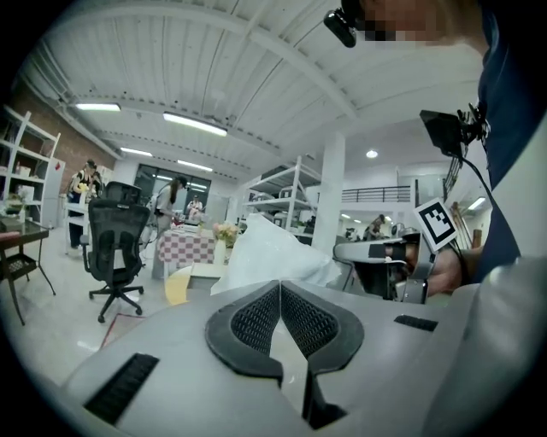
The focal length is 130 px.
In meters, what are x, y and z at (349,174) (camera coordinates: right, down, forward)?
(4.264, -2.569, 6.986)

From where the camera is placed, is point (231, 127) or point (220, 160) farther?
point (220, 160)

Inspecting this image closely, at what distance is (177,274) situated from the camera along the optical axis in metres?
0.60

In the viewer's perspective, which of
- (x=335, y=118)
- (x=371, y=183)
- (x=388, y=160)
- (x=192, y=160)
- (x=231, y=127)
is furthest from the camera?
(x=371, y=183)

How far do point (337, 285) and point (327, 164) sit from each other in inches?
75.69

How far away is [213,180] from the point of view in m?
5.30

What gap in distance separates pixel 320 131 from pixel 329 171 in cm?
96.7

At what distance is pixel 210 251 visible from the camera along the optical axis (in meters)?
1.51

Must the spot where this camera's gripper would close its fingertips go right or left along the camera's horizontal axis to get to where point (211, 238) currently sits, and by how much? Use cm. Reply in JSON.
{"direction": "left", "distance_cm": 85.4}

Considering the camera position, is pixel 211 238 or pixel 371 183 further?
pixel 371 183

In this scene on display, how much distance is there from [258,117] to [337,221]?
2.27 meters

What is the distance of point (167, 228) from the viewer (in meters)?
1.45

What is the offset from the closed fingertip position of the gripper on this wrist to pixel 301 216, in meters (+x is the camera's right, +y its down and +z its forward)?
(1.360, -0.108, 7.358)

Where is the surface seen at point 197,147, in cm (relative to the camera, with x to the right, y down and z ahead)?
(-243.0, -211.5, 324.8)

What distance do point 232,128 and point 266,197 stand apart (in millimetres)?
1680

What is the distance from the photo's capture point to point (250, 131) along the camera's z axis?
247.6 cm

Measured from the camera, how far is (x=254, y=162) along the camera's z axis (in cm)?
403.7

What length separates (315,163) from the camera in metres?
6.28

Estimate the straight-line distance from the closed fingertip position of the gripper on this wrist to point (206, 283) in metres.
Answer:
0.62

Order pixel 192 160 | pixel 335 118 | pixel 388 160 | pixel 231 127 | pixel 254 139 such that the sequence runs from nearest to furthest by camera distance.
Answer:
pixel 335 118
pixel 231 127
pixel 254 139
pixel 192 160
pixel 388 160

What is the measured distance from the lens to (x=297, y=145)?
2.61 meters

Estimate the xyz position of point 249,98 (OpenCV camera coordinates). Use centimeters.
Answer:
(-45.4, -188.5, 159.6)

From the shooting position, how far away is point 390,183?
17.532 feet

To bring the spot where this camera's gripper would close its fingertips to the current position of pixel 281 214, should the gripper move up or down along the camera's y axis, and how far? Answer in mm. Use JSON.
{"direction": "up", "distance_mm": 96}

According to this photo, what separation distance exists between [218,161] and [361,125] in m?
4.28

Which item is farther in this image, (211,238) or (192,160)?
(192,160)

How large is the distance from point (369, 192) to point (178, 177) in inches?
315.88
